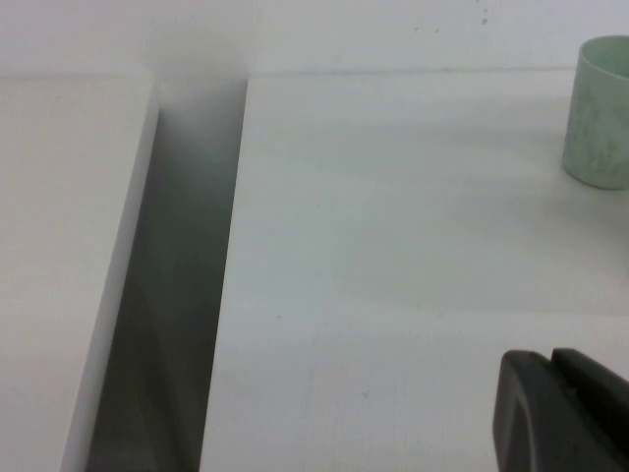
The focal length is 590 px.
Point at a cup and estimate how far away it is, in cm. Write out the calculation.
Position in the image: (597, 135)
Opposite edges: (595, 38), (595, 186)
Size in pixels = 186 − 38 = 148 px
True size ≈ 10.3 cm
Depth = focal length × true size / size in pixels = 590 × 10.3 / 148 = 41.1 cm
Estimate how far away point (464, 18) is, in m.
0.556
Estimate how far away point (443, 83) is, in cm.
56.5
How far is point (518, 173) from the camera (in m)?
0.447
